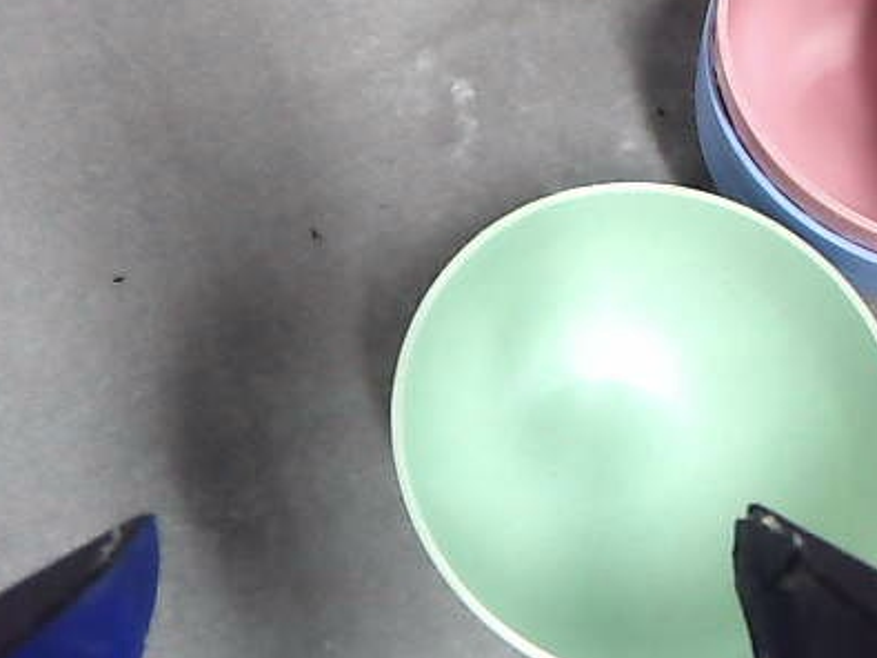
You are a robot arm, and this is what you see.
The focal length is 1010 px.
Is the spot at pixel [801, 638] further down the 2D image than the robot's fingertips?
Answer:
Yes.
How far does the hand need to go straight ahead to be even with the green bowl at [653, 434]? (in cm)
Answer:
Roughly 21.2 centimeters.
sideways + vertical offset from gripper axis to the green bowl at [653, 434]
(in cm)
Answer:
7.3 centimeters to the right; 8.7 centimeters down.
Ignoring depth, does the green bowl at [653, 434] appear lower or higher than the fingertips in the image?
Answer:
Higher.
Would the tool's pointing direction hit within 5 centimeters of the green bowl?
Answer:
No.
